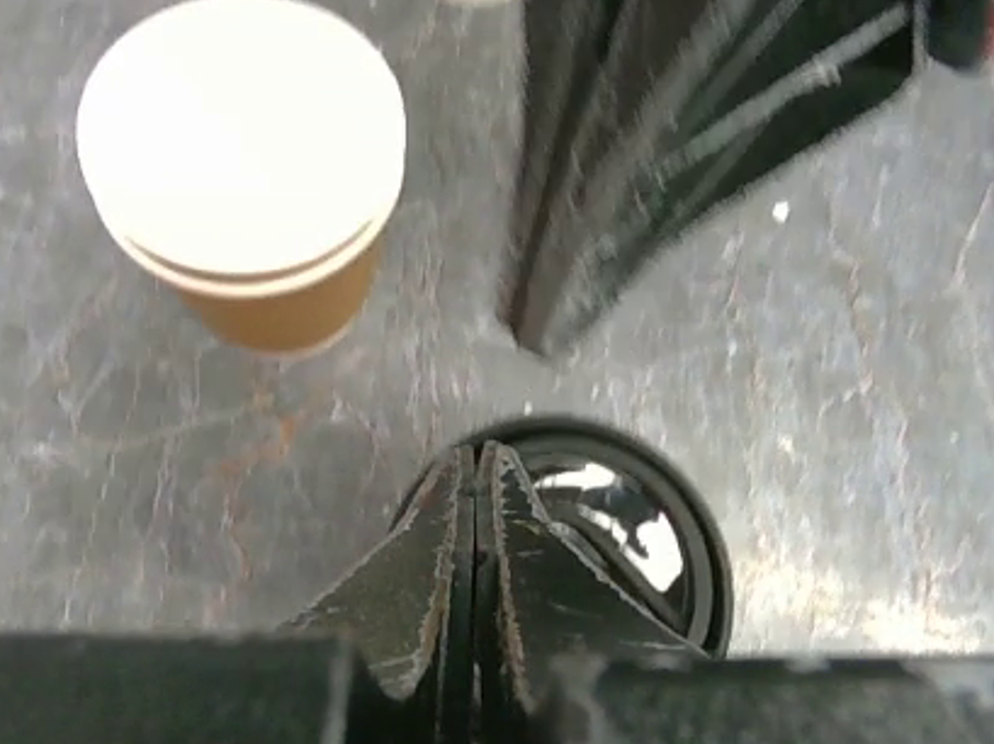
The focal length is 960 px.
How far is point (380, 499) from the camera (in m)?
0.33
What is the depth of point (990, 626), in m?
0.34
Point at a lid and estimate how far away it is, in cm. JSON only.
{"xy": [239, 127], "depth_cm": 26.1}
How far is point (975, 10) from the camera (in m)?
0.14
